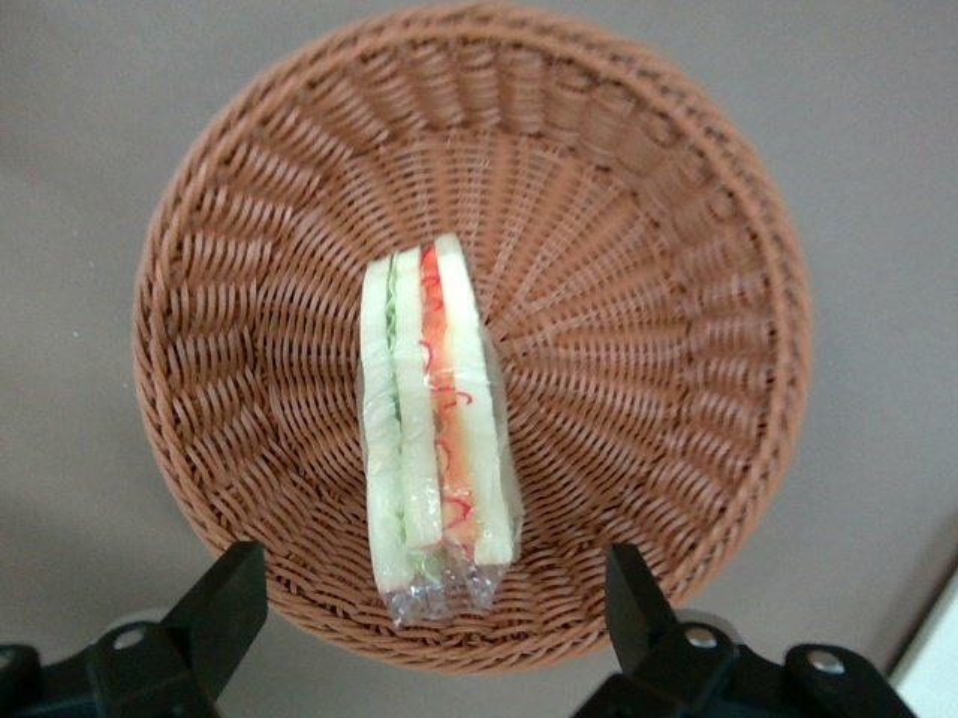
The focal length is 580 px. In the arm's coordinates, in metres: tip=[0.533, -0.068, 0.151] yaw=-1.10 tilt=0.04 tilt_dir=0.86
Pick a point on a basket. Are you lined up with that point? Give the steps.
Basket: pixel (657, 299)
Going straight down, the gripper lands at: (447, 513)
Gap right in the image ≈ 0.097 m
Gap up in the image ≈ 0.069 m
Image right, in the arm's axes = (cos(yaw), sin(yaw)) = (cos(-1.10), sin(-1.10)) = (0.454, -0.891)
Image up, in the arm's axes = (-sin(yaw), cos(yaw)) = (0.891, 0.454)
Move = gap right × image right + gap up × image up = 0.097 × (0.454, -0.891) + 0.069 × (0.891, 0.454) = (0.106, -0.055) m
Goal = tip + move = (0.533, -0.068) + (0.106, -0.055) = (0.639, -0.123) m
Distance to move = √(0.106² + (-0.055)²) = 0.119 m
Lined up (within 0.02 m)? 0.119 ≥ 0.02, so no
